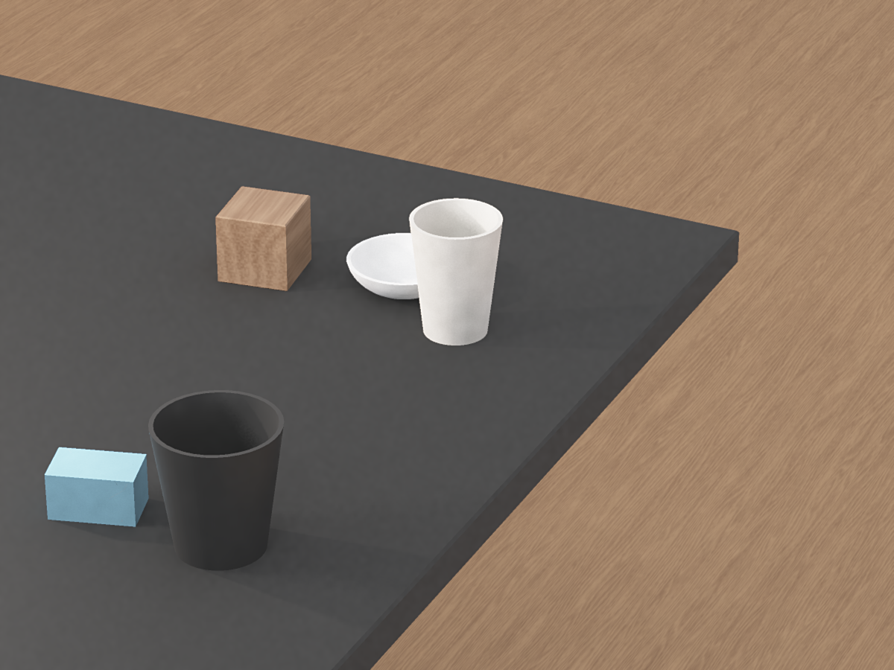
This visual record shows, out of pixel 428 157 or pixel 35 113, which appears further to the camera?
pixel 428 157

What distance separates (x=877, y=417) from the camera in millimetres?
3545

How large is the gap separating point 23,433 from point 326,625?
31.7 centimetres

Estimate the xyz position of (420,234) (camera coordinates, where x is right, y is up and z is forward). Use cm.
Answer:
(-1.9, 7.1, 208.0)

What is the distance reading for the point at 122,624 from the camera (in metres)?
1.80

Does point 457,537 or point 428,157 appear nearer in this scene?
point 457,537

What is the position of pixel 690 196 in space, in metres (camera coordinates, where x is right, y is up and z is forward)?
(0.339, 0.193, 4.087)

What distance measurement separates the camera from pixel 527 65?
14.744 ft

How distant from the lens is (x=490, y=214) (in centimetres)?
211.4

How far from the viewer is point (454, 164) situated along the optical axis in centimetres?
417.5

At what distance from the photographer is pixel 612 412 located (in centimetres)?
355.2

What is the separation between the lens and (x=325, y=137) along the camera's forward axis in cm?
425.7

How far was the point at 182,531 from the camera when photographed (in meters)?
1.85

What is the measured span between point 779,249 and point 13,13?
1.41m

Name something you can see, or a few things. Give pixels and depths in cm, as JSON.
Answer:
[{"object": "cube", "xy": [264, 238], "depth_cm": 217.7}, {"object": "block", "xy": [97, 487], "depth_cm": 189.2}]

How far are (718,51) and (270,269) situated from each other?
2450mm

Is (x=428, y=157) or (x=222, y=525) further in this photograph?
(x=428, y=157)

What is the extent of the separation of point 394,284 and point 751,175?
2058 mm
